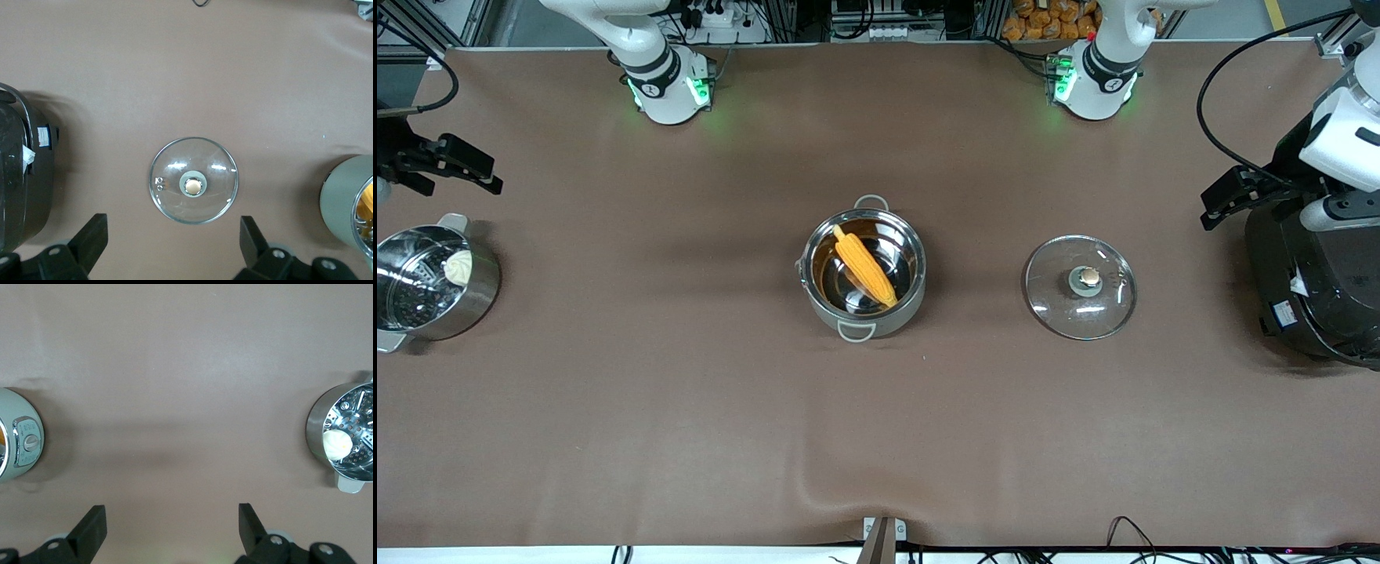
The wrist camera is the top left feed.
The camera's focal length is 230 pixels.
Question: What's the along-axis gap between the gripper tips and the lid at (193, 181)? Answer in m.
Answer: Around 0.391 metres

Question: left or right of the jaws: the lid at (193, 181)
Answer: Right

